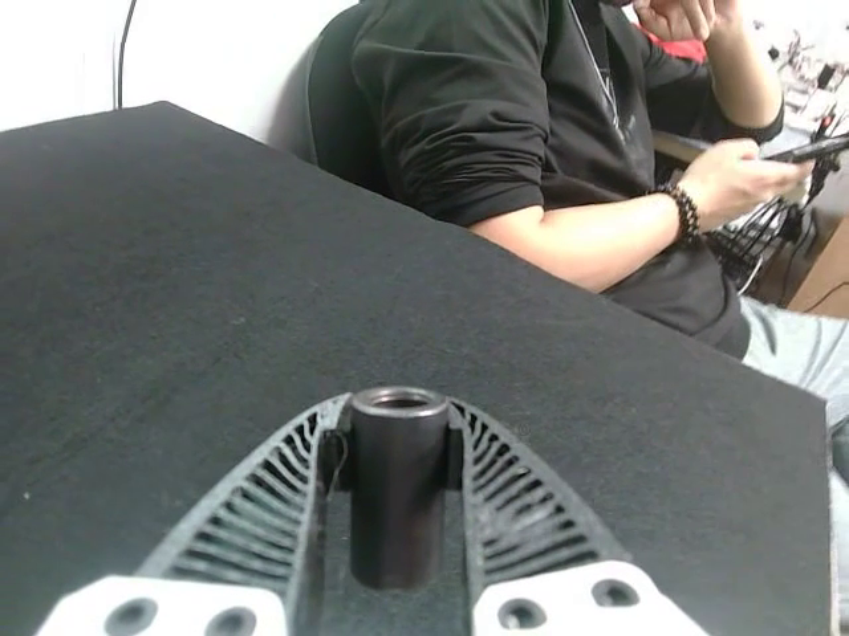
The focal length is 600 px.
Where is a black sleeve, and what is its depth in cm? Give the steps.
Location: (399, 504)
Endpoints: (394, 387), (394, 588)
Size in pixels = 588 - 387 = 201 px
Physical size ≈ 4.2 cm
Depth = focal length * physical size / size in pixels = 600 * 4.2 / 201 = 12.5 cm
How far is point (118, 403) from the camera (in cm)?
26.2
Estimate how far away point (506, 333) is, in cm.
35.1
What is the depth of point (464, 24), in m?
0.518
